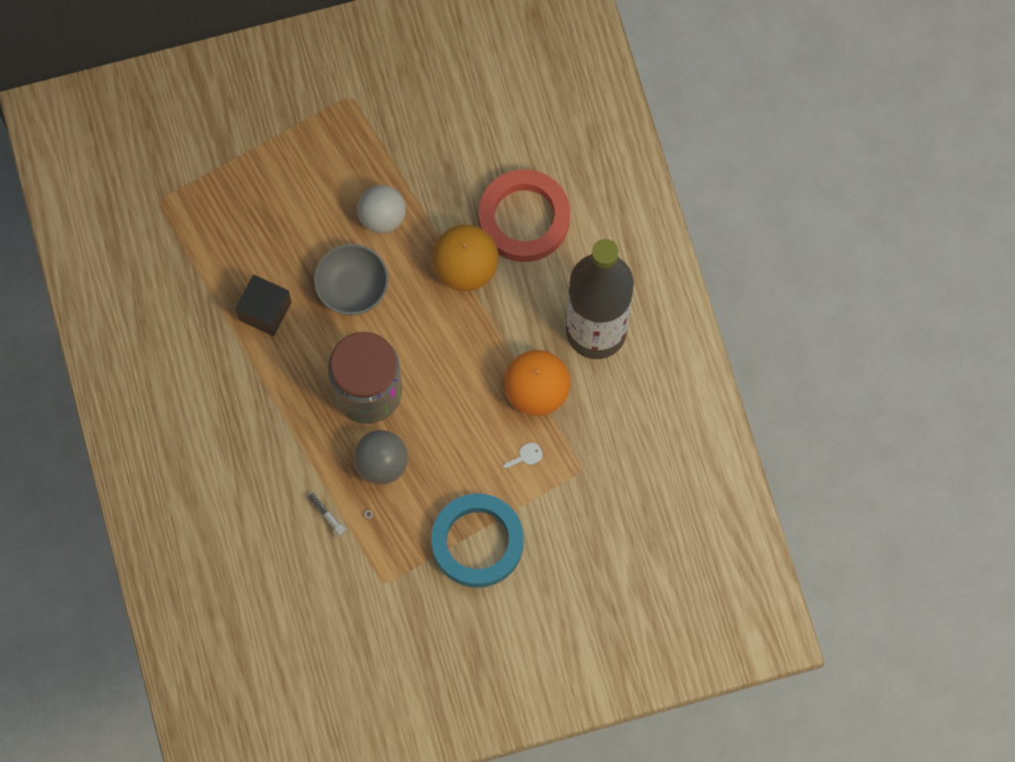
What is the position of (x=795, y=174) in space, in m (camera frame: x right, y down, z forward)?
(0.462, -0.332, 4.541)

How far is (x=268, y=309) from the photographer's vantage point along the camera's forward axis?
3.470 meters

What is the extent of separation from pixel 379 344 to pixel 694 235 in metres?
1.231

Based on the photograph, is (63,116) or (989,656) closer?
(63,116)

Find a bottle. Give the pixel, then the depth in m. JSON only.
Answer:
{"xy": [599, 302], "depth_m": 3.312}

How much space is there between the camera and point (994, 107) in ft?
15.006

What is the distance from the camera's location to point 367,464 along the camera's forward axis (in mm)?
3405

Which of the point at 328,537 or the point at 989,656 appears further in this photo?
the point at 989,656

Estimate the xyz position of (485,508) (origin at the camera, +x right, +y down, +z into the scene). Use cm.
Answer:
(-2.7, 15.4, 342.6)

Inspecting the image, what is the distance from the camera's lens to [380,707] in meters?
3.382

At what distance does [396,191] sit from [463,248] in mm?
123

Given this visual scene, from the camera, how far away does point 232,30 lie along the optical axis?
362.9 centimetres

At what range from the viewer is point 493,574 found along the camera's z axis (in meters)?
3.403

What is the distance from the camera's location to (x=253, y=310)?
3.470 metres

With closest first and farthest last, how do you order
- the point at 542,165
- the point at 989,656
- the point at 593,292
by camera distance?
the point at 593,292 → the point at 542,165 → the point at 989,656

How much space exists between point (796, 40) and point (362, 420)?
1448 millimetres

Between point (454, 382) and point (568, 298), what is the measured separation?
0.660ft

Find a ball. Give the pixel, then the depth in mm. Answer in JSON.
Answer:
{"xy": [381, 208], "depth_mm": 3497}

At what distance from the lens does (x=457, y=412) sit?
3.485m
